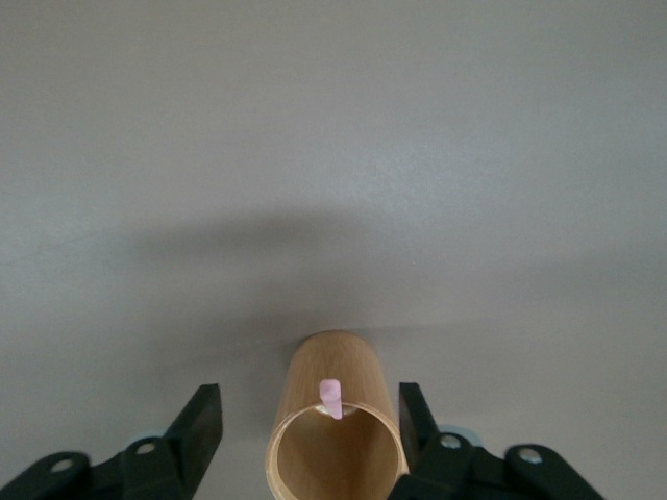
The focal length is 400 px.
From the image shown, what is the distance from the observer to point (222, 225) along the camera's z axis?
1.130 ft

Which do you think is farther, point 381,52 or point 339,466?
point 381,52

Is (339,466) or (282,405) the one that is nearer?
(282,405)

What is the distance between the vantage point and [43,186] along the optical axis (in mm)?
341

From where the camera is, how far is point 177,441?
0.381ft

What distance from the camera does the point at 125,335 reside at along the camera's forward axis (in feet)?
1.17

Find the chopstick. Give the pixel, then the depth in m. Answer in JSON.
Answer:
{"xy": [330, 396], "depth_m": 0.236}

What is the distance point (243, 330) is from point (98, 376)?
139 millimetres

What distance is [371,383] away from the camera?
267 millimetres

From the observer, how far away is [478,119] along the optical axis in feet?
1.10

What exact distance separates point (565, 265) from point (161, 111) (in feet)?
1.21

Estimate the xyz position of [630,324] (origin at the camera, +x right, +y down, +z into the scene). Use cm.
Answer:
(25.9, 6.4, 35.2)

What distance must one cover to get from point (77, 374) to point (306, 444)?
0.723 feet

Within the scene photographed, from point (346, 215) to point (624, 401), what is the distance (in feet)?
0.99

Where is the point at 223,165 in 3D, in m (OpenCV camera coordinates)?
(-0.095, -0.073, 0.339)

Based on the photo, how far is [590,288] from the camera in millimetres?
349

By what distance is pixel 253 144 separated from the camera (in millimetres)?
337
